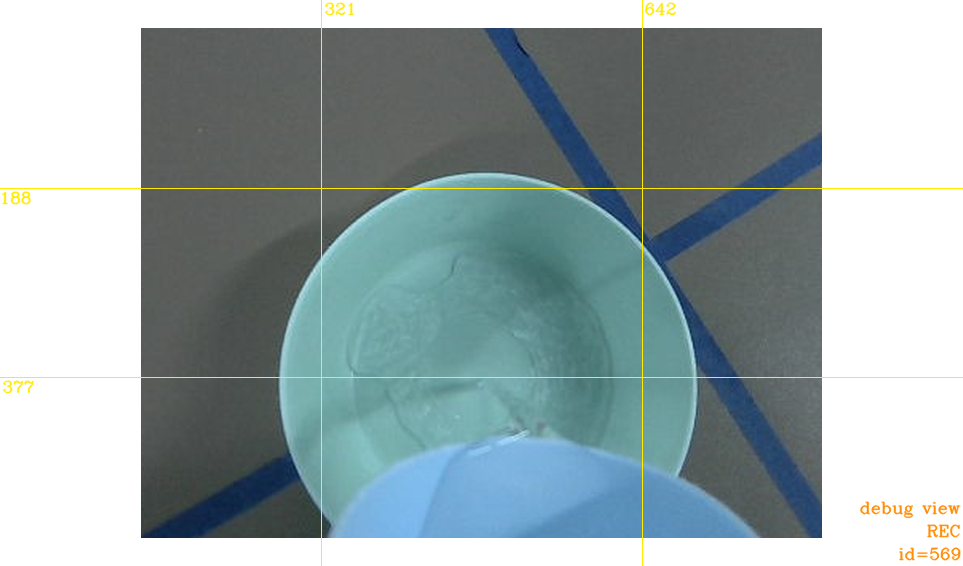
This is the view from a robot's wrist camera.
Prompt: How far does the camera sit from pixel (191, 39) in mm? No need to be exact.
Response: 269 millimeters

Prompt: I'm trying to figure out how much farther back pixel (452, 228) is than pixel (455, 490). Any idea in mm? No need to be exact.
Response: 52 millimeters

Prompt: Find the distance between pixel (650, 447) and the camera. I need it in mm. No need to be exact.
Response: 233 millimeters

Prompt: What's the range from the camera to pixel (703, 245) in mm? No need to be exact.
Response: 272 millimeters

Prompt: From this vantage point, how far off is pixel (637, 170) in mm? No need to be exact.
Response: 275 millimeters

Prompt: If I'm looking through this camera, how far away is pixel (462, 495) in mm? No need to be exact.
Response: 187 millimeters

